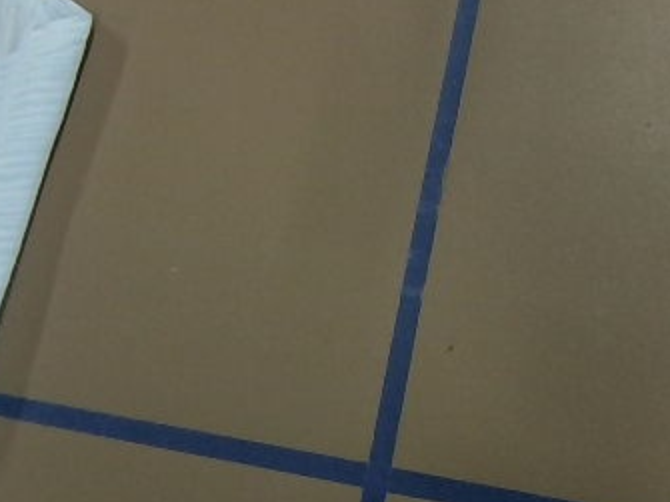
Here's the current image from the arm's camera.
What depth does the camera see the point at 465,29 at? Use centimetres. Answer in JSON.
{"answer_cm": 42.5}
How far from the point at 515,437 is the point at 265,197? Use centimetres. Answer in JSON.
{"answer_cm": 15.5}
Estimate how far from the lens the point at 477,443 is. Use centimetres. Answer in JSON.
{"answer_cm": 38.1}
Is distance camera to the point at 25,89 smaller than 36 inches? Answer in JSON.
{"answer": true}
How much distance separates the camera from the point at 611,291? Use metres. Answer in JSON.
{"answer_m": 0.381}
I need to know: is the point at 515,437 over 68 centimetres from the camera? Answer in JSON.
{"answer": false}
